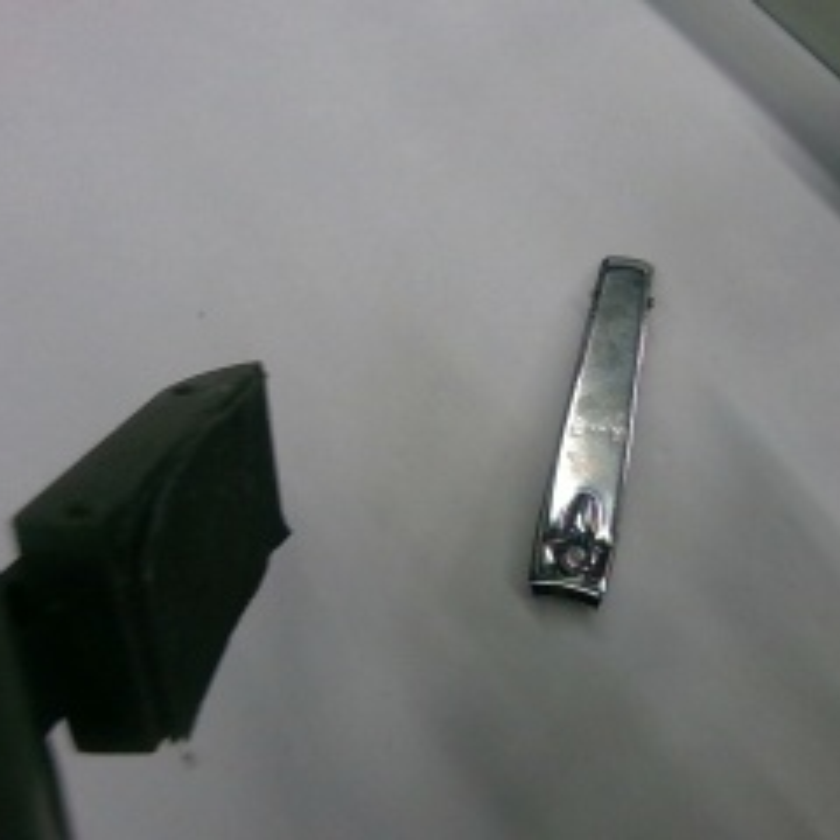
<question>the slim chrome nail clipper how wide
Answer in a sentence.</question>
<answer>The width across the slim chrome nail clipper works out to 0.4 inches.</answer>
<question>The slim chrome nail clipper — how long is it? Answer in a sentence.</question>
<answer>In real life, the slim chrome nail clipper is about 2.2 inches long.</answer>
<question>distance from the counter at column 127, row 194 to the slim chrome nail clipper at column 589, row 435? Answer in a sentence.</question>
<answer>A string stretched from the counter to the slim chrome nail clipper would measure 3.7 inches.</answer>
